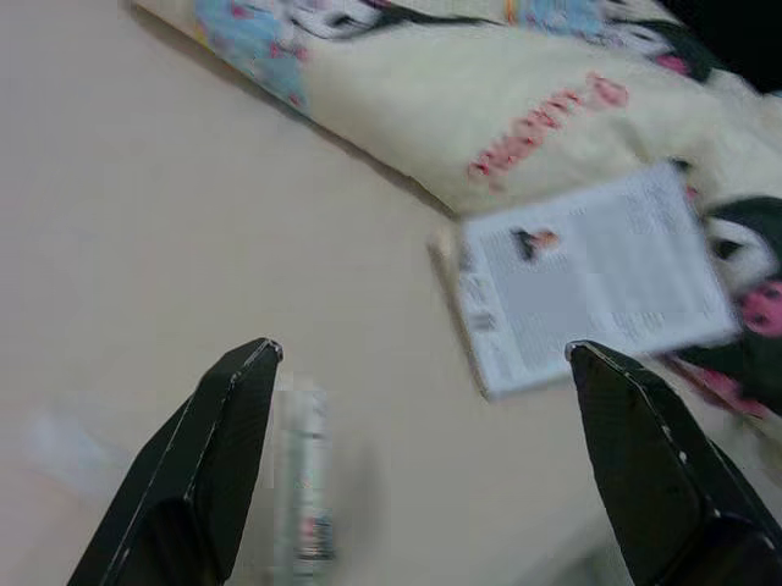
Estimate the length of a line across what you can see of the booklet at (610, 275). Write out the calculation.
Actual span ≈ 20.0 cm
Edges: (461, 319), (705, 248)
Span in the image = √((705 − 461)² + (319 − 248)²) = 254 px
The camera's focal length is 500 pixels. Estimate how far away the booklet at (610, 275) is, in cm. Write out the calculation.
Distance from the camera = focal length × actual span / span in the image = 500 × 20.0 / 254 = 39.4 cm
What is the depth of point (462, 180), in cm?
43.2
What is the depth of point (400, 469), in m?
0.348
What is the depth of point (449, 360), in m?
0.396
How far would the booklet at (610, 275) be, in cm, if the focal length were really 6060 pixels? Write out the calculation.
Distance from the camera = focal length × actual span / span in the image = 6060 × 20.0 / 254 = 477.2 cm
